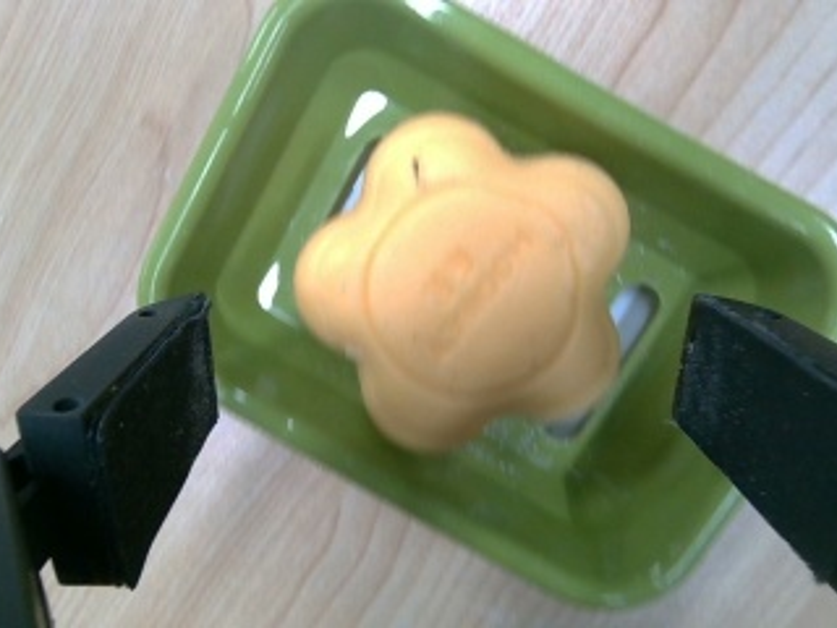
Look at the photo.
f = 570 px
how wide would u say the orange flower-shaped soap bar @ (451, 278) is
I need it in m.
Roughly 0.060 m.
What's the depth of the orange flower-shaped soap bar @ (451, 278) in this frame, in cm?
Roughly 9.9 cm.
